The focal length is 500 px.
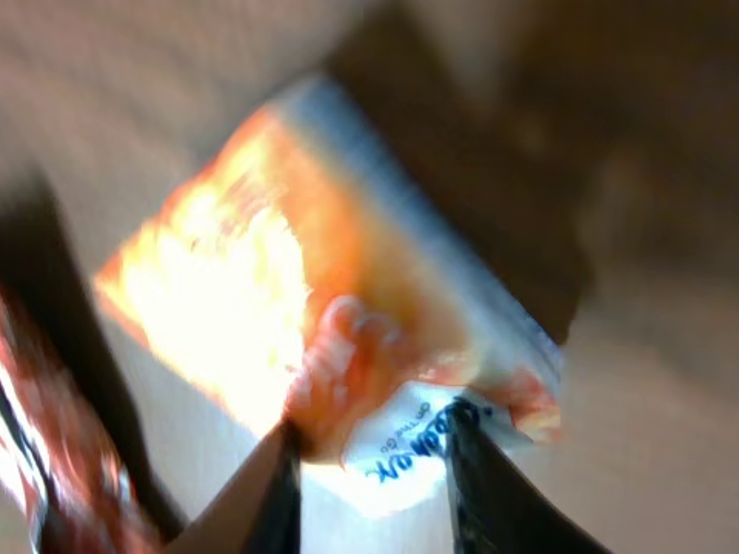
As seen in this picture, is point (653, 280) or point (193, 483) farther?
point (193, 483)

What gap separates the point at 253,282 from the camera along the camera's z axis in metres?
0.088

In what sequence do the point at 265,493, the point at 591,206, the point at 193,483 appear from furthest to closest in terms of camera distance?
the point at 193,483
the point at 591,206
the point at 265,493

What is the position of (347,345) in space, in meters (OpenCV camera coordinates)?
(-0.004, 0.011, 0.082)

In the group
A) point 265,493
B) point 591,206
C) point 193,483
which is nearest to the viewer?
point 265,493

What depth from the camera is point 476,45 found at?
3.19 inches

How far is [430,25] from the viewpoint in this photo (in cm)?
8.1

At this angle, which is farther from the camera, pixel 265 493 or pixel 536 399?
pixel 536 399

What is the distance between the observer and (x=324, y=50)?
0.087 m

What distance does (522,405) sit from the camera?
0.287ft

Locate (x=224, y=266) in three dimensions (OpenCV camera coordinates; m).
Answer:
(-0.027, -0.002, 0.091)

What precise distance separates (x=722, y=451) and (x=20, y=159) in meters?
0.168

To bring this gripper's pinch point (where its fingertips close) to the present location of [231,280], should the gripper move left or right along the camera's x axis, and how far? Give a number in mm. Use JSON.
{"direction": "left", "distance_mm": 23}

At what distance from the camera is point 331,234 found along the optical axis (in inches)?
3.24

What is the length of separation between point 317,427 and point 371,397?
1.2cm

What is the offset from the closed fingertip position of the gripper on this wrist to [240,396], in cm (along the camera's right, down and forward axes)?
(-2.3, -1.1, 0.1)

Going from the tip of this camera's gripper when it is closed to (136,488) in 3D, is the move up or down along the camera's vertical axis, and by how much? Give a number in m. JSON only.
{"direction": "down", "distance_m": 0.038}

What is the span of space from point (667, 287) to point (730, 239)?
13 millimetres

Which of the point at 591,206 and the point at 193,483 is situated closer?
the point at 591,206

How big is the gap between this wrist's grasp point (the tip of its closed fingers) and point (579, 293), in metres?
0.053

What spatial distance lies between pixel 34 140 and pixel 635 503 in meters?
0.162

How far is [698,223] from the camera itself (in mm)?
86

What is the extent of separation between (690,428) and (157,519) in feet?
0.542

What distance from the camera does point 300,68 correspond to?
8.9 centimetres

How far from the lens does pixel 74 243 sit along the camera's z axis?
0.122 meters

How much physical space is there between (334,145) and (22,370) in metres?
0.098

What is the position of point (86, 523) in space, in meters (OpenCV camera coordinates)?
(-0.087, 0.076, 0.150)
